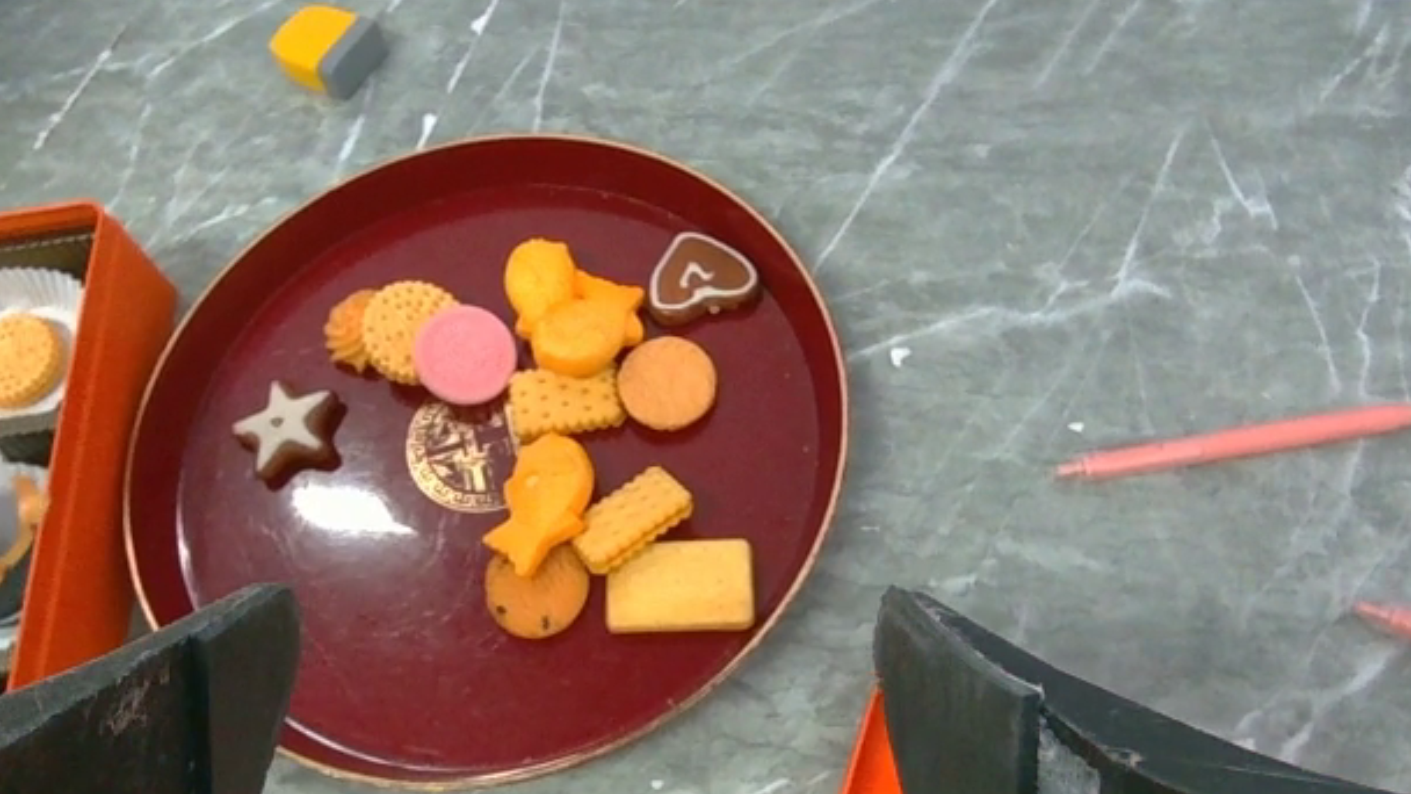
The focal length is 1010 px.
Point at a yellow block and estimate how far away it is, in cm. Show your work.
Position in the image: (683, 588)
Opposite edges: (605, 588), (749, 584)
Apparent span = √((749 - 605)² + (588 - 584)²) = 144 px
Physical span ≈ 5.4 cm
Distance from the camera = focal length × physical span / apparent span = 1010 × 5.4 / 144 = 37.9 cm
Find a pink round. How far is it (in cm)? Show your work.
Position in the image: (465, 349)
Opposite edges: (414, 356), (516, 356)
Apparent span = 516 - 414 = 102 px
Physical span ≈ 4.4 cm
Distance from the camera = focal length × physical span / apparent span = 1010 × 4.4 / 102 = 43.6 cm
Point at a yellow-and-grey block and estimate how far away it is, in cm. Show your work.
Position in the image: (328, 42)
Opposite edges: (292, 16), (365, 77)
Apparent span = √((365 - 292)² + (77 - 16)²) = 95 px
Physical span ≈ 5.3 cm
Distance from the camera = focal length × physical span / apparent span = 1010 × 5.3 / 95 = 56.3 cm
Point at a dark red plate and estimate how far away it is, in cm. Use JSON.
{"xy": [437, 704], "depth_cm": 38.6}
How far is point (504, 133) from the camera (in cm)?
51.6
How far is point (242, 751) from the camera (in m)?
0.129
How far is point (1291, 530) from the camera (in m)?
0.374
